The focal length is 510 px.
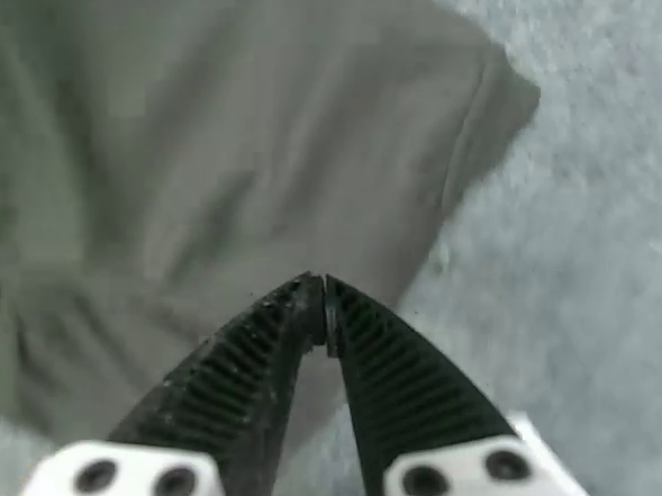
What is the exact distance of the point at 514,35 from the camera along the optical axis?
202 millimetres

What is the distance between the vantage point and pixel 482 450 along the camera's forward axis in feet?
0.258

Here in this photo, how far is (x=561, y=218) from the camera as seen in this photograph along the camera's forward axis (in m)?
0.222

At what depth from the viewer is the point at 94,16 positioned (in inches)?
6.84

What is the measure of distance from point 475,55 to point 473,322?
112 mm

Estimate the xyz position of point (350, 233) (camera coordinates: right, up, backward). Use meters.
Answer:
(0.008, 0.006, -0.205)

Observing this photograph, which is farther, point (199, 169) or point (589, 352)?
point (589, 352)

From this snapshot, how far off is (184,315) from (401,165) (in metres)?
0.104

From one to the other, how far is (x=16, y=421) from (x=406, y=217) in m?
0.170

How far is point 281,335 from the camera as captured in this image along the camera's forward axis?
0.111m

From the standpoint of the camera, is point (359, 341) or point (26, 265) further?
point (26, 265)

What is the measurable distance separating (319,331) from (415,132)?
0.105 meters

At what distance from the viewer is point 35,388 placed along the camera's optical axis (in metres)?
0.196

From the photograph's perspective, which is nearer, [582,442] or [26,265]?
[26,265]

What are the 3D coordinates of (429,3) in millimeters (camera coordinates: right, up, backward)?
(38, 94, -194)

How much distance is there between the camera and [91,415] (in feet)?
0.661

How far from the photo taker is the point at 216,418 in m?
0.088

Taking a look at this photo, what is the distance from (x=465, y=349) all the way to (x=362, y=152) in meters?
0.099

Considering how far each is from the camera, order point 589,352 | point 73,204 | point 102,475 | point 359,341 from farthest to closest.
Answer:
1. point 589,352
2. point 73,204
3. point 359,341
4. point 102,475

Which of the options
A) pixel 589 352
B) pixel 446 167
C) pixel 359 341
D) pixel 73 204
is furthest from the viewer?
pixel 589 352

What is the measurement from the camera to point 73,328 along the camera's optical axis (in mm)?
194

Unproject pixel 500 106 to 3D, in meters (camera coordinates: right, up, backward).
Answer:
(0.069, 0.058, -0.207)

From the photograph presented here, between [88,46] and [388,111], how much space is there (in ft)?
0.359
